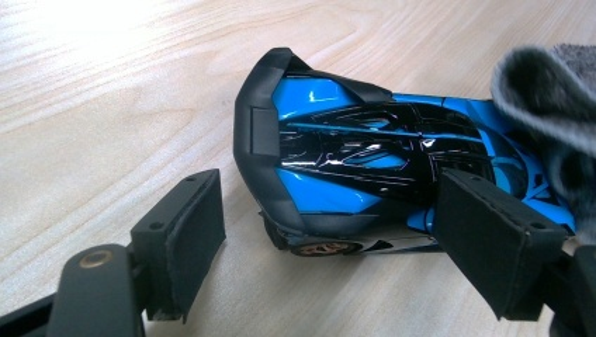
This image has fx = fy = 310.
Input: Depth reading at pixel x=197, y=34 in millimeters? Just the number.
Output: 149
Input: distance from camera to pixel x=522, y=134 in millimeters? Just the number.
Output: 107
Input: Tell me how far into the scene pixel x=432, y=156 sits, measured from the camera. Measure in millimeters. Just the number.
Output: 91
